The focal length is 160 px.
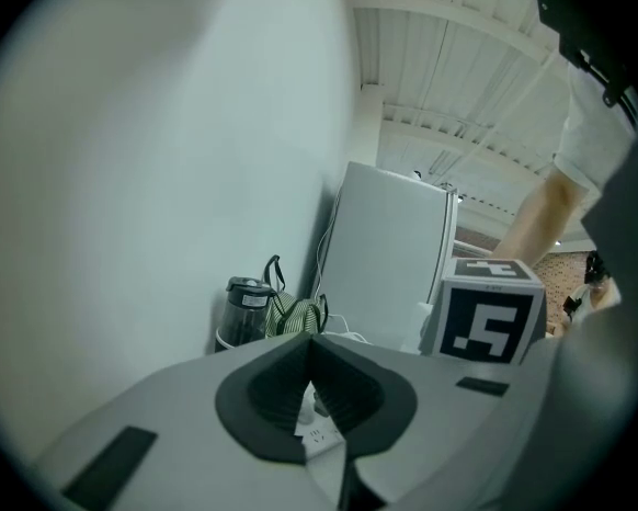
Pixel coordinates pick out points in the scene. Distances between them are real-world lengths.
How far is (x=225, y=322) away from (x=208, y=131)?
322 millimetres

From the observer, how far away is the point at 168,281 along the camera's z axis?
0.619 feet

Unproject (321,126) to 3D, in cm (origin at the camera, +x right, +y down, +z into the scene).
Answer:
(2.0, -57.2, 61.8)

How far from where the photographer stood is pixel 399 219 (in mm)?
726

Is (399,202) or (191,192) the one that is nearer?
(191,192)

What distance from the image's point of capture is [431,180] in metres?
3.101

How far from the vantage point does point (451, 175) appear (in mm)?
2652

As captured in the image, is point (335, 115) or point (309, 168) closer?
point (309, 168)

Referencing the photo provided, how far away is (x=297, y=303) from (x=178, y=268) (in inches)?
15.54

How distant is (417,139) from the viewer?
1.900m

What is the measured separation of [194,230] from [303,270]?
0.645 m

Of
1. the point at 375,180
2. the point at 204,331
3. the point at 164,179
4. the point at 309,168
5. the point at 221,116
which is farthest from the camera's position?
the point at 375,180

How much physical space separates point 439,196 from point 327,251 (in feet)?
2.084

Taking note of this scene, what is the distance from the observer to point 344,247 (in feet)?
2.430

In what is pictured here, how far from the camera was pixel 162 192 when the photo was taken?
15.4 cm

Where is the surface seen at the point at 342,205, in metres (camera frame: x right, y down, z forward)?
(0.109, -0.228, 0.734)

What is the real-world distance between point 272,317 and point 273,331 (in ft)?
0.124

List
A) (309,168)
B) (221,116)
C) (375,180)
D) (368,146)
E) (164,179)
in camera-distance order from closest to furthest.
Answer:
(164,179) → (221,116) → (309,168) → (375,180) → (368,146)

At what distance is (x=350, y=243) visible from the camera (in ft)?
2.424

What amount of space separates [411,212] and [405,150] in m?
2.635

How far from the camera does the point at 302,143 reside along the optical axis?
495 millimetres

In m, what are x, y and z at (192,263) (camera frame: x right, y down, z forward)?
(-0.208, 0.015, 0.229)

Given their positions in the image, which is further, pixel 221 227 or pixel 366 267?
pixel 366 267
